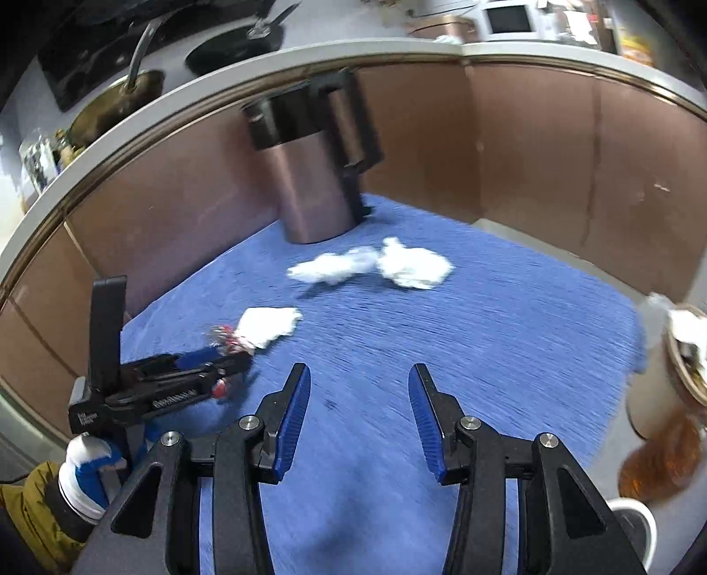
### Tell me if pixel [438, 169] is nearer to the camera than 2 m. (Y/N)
Y

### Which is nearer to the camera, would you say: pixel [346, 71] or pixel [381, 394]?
Pixel [381, 394] is closest.

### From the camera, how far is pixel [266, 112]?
It's 0.281 m away.

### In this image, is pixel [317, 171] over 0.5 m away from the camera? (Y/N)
N

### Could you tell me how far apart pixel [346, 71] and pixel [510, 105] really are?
I get 0.693 m.

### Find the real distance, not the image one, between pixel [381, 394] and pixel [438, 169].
Around 0.767 m.

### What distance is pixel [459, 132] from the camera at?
0.732 m, roughly.

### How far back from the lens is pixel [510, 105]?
0.597 m or so.

